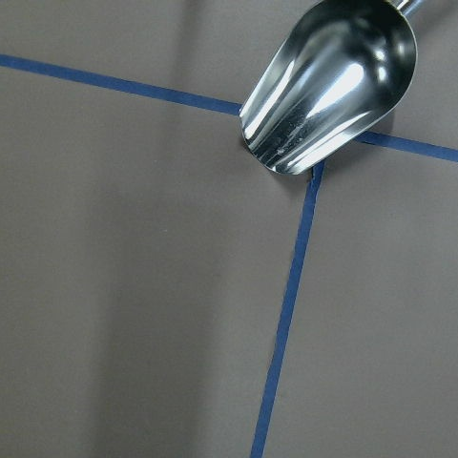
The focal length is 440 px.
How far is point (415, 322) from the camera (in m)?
0.369
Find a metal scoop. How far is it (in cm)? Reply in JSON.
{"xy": [341, 72], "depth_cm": 34.4}
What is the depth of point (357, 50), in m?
0.342
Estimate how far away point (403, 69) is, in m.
0.331
